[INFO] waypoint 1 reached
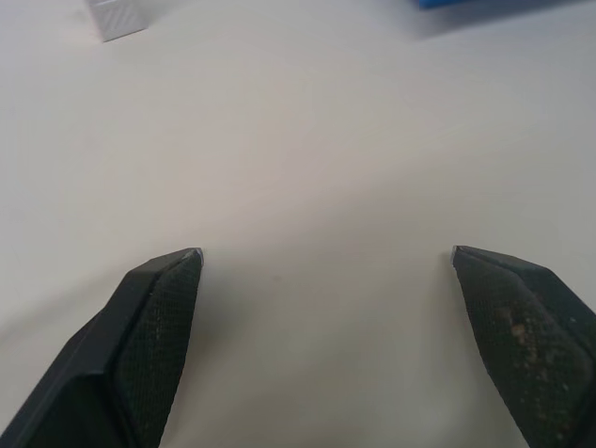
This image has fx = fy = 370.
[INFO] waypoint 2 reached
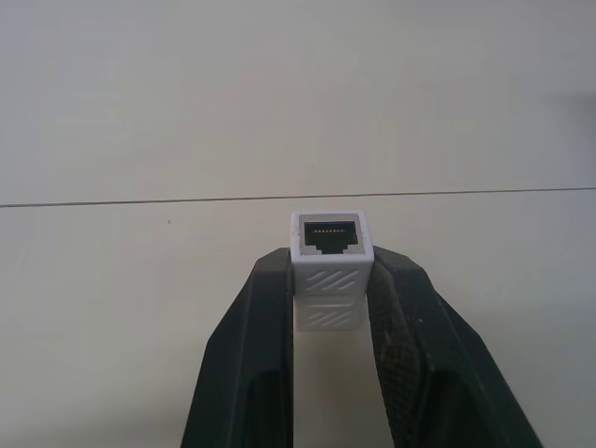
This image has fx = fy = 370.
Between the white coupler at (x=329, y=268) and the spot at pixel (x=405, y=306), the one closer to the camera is the spot at pixel (x=405, y=306).
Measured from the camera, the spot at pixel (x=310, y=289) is 9.4 centimeters away.
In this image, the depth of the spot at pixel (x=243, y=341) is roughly 6.3 centimeters.
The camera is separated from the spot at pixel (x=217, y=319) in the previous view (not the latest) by 9.5 centimeters.
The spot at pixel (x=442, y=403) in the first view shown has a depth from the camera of 8.6 centimeters.
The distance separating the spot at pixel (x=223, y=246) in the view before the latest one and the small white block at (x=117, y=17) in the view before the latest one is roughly 12.2 centimeters.
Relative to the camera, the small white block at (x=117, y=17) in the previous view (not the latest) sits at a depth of 15.8 centimeters.
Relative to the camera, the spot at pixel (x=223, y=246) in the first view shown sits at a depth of 10.5 centimeters.
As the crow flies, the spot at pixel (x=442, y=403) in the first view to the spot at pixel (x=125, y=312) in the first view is 7.2 centimeters.
